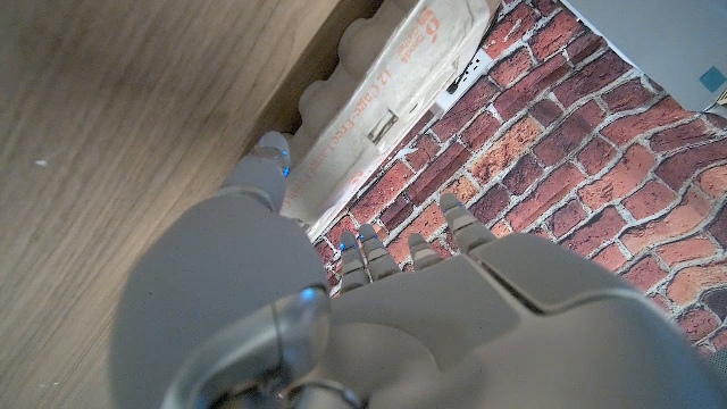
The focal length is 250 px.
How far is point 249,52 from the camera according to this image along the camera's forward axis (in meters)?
0.130

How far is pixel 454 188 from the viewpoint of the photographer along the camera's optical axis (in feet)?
2.134

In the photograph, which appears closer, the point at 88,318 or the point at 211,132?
the point at 211,132

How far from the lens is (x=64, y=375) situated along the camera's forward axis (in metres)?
0.224

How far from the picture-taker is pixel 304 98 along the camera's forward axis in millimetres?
190

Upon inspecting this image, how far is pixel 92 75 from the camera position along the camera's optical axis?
0.088 meters

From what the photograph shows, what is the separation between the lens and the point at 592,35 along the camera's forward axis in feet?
1.806

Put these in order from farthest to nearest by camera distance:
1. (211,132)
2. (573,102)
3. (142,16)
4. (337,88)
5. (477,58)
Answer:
(573,102) > (477,58) > (337,88) > (211,132) > (142,16)

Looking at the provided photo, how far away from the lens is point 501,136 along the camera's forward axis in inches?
24.57

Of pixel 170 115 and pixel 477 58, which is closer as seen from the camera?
pixel 170 115

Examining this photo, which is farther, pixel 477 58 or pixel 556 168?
pixel 556 168

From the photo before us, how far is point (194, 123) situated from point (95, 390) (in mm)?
374

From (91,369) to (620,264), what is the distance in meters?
0.968

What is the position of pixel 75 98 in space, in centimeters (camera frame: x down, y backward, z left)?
(-3.6, -8.9, 9.9)

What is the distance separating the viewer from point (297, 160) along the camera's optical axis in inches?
6.63

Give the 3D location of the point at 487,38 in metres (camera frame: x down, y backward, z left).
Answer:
(-0.373, -0.593, -0.305)

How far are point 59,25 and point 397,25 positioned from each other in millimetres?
137

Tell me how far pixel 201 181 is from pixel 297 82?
0.300 ft

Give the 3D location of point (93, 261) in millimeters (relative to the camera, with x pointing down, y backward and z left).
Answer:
(28, -152, 159)

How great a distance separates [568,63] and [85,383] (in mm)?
957

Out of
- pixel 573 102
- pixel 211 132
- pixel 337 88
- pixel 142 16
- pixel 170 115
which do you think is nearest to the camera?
pixel 142 16

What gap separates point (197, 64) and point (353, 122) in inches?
3.29

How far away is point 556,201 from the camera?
2.010 ft
